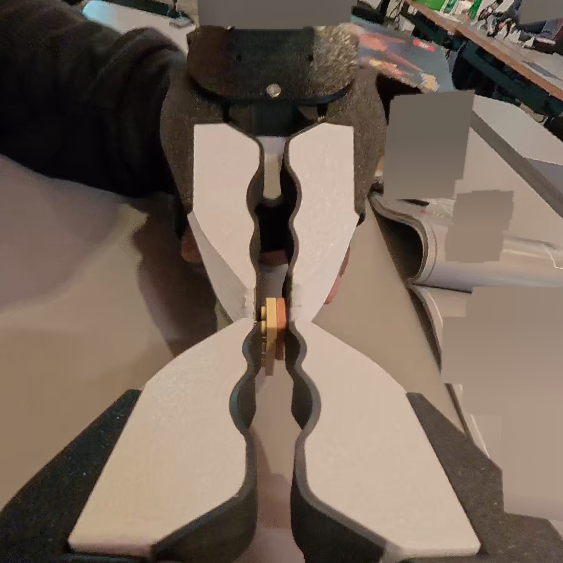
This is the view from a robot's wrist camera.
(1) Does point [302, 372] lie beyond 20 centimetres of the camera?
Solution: no
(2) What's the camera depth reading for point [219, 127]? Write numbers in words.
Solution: eighteen centimetres
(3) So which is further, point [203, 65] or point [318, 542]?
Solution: point [203, 65]
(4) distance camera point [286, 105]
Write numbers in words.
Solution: nineteen centimetres
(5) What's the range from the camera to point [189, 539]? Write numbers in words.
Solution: six centimetres
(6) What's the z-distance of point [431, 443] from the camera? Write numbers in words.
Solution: eight centimetres
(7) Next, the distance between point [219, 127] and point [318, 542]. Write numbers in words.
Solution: sixteen centimetres
